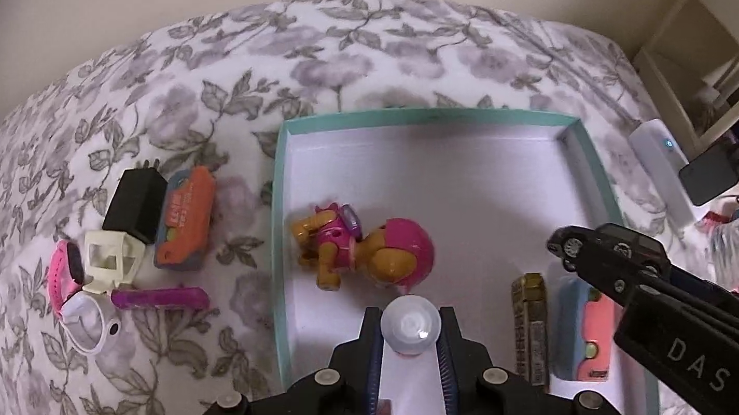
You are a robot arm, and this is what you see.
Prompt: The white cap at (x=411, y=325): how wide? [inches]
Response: 0.8 inches

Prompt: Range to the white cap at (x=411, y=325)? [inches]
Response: 3.9 inches

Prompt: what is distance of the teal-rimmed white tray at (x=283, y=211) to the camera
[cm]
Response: 18.0 centimetres

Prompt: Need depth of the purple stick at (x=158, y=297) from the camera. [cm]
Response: 15.6 centimetres

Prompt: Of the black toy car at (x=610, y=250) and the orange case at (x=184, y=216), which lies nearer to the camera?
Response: the black toy car

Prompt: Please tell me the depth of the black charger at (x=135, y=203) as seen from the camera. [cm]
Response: 16.3 centimetres

